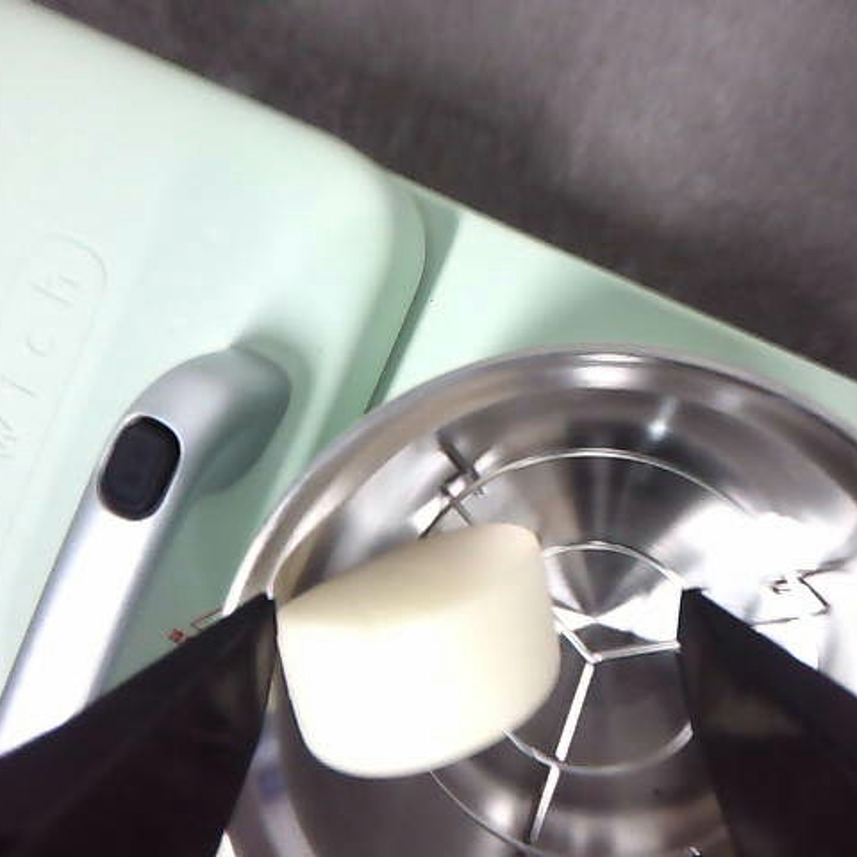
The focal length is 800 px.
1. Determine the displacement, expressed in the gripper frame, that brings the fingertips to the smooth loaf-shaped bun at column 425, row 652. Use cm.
1.0 cm left / 2.3 cm down / 2.2 cm forward
